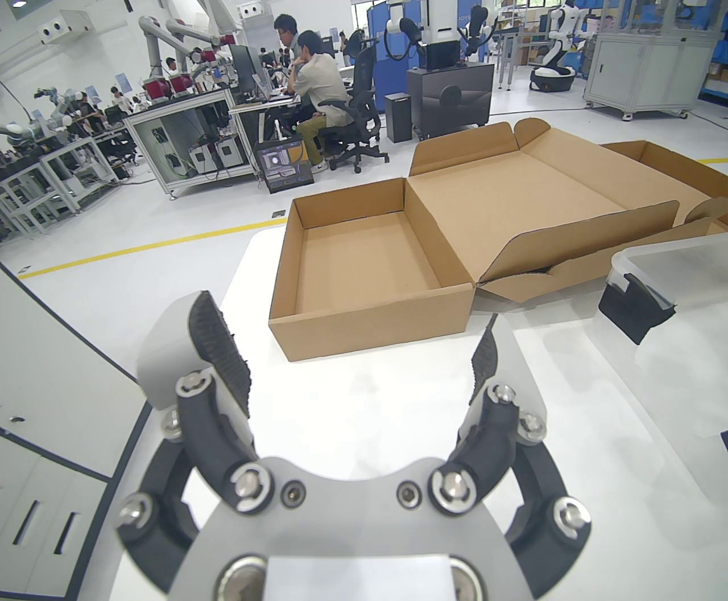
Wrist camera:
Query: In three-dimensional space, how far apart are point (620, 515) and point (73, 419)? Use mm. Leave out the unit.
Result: 1173
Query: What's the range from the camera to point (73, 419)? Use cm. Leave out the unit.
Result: 73.5
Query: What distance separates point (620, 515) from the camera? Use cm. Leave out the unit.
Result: 17.2
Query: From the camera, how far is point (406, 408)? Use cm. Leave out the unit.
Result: 25.5
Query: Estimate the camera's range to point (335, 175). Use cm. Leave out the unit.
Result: 282.3
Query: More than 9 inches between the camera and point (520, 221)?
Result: Yes
